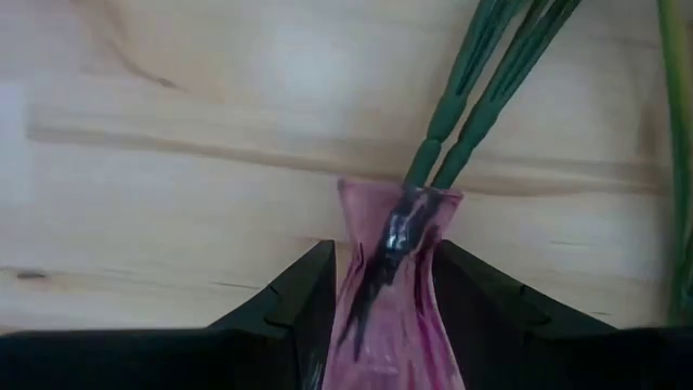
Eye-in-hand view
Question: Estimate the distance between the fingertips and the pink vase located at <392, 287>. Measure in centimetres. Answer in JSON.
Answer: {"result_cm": 1.3}

